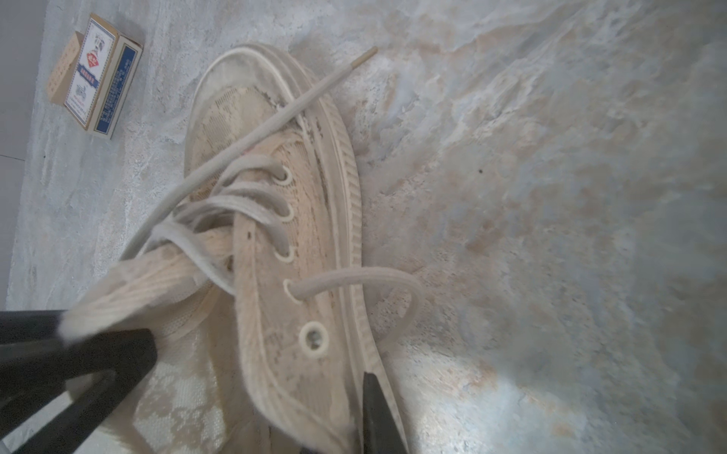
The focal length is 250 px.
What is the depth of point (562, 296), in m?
0.114
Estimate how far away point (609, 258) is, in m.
0.109
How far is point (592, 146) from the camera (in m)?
0.113
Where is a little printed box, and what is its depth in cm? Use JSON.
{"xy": [109, 54], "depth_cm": 23.5}
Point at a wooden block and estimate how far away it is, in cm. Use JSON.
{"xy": [61, 74], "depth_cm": 28.5}
